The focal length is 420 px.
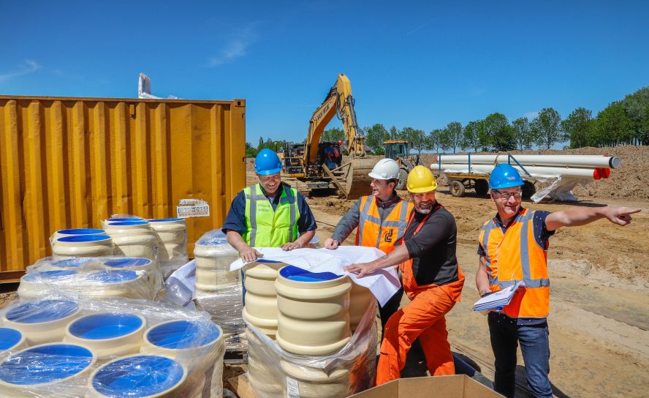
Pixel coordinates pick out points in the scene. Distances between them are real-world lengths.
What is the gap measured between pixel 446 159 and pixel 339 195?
664 centimetres

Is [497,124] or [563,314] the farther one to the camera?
[497,124]

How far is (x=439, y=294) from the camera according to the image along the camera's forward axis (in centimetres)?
301

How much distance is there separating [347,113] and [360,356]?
1370 cm

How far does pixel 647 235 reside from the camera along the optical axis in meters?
10.5

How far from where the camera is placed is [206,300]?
370 centimetres

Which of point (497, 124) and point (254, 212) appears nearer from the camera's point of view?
point (254, 212)

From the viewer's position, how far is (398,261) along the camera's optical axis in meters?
2.79

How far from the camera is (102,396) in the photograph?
1.56 meters

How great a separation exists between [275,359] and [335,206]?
523 inches

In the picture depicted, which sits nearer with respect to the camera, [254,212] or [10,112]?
[254,212]

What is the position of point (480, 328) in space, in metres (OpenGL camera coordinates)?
(1.87, -1.56, -5.03)

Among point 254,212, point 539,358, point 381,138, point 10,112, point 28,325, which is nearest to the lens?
point 28,325

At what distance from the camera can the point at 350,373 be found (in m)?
2.41

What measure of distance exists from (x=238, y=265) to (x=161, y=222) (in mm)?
1947

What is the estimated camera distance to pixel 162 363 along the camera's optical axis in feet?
6.05

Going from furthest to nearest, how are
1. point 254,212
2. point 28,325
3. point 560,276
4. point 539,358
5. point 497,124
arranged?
1. point 497,124
2. point 560,276
3. point 254,212
4. point 539,358
5. point 28,325

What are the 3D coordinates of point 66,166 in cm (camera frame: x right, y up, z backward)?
(-327, 41, -531)

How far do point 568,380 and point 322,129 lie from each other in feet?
48.8

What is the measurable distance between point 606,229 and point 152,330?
12384 millimetres

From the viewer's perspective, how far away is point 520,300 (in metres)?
2.63

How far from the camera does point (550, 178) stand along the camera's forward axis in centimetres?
1605

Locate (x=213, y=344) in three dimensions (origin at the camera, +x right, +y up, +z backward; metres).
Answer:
(-0.55, -0.72, -2.06)
